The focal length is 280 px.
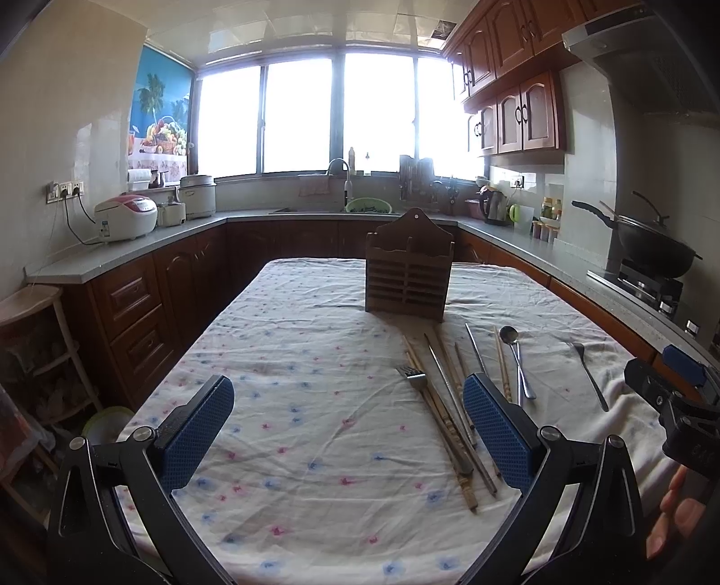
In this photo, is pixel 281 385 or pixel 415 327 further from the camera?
pixel 415 327

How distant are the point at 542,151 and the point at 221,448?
5.281ft

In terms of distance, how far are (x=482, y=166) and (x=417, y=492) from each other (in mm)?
2509

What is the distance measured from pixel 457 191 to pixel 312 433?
1992 millimetres

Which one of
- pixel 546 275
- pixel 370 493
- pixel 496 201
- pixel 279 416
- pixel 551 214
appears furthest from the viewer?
pixel 496 201

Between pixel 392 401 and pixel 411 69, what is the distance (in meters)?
2.62

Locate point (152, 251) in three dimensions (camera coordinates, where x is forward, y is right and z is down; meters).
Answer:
(0.934, -0.797, -0.182)

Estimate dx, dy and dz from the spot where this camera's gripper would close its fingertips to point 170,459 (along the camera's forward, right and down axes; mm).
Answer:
(-73, -50, 13)

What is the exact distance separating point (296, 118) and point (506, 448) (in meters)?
2.53

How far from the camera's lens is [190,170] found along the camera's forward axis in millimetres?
2080

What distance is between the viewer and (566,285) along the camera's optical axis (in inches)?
24.24

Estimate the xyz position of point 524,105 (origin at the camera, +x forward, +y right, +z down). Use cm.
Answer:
(97.3, 94.1, -100.2)

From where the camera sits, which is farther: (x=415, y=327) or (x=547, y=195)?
(x=547, y=195)

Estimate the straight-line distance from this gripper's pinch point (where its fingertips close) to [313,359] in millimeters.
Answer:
238

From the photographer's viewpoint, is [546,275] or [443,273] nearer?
[443,273]

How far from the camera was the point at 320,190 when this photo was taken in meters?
2.02

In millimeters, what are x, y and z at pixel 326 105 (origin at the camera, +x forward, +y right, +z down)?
(1954, -172, -1607)

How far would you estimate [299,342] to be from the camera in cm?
39.7

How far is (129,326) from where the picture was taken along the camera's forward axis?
806 mm

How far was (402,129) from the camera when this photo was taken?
2004 millimetres

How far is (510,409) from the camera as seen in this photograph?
0.251ft

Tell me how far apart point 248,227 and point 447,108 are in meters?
1.92

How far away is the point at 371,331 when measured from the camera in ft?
1.42

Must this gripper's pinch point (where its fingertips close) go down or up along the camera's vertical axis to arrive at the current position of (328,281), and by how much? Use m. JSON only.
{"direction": "up", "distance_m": 0.068}

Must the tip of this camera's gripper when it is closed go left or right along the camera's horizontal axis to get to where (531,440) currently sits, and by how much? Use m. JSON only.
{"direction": "right", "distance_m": 0.054}

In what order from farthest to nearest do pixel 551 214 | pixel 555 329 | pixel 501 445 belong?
pixel 551 214 → pixel 555 329 → pixel 501 445

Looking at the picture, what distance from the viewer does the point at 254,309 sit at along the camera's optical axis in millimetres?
496
